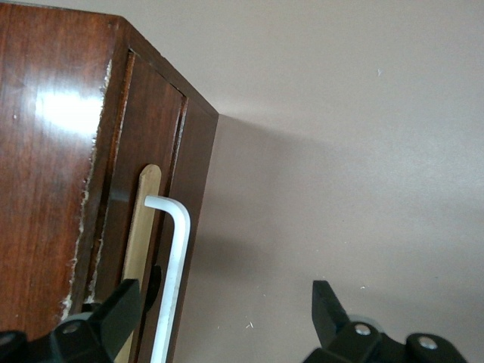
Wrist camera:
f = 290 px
Prompt: vertical offset of the shut drawer near x=151, y=189 from the tool axis in the gripper frame?
Response: Up by 0.056m.

Prompt: What lateral offset do the fingertips have to make up to be aligned with the shut drawer near x=151, y=189?
Response: Left by 0.053m.

Prompt: How far ahead of your fingertips is the shut drawer near x=151, y=189, counting only the way the gripper faces?
Response: About 0.041m.

